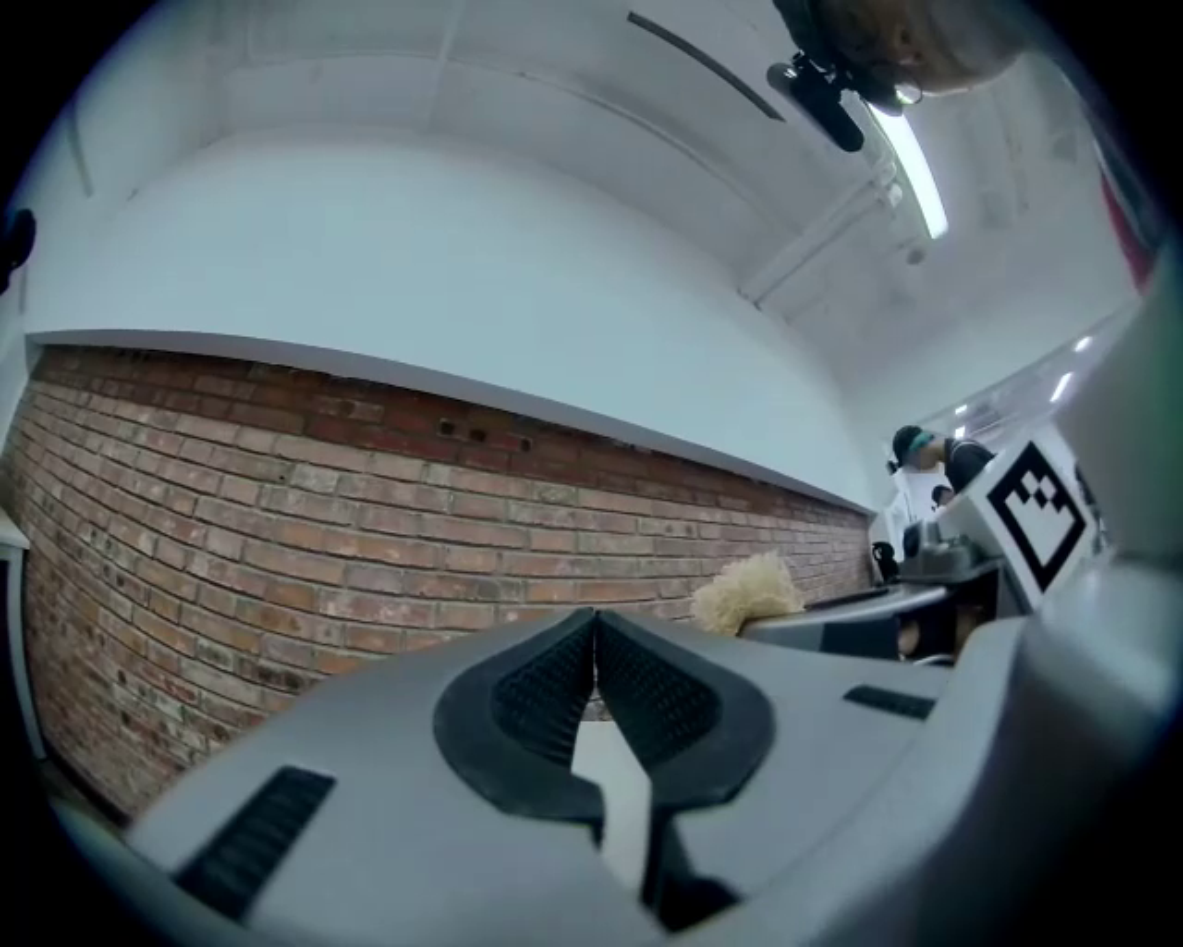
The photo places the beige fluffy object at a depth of 12.8 cm.
